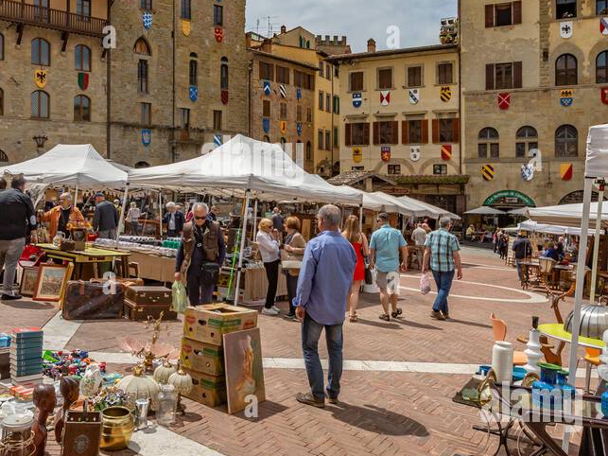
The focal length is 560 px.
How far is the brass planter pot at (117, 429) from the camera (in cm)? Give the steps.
Edge pixels: (116, 405), (116, 451)
Physical span: about 34.7 cm
Apparent span = 451 - 405 = 46 px
Distance = focal length * physical span / apparent span = 560 * 34.7 / 46 = 422.4 cm
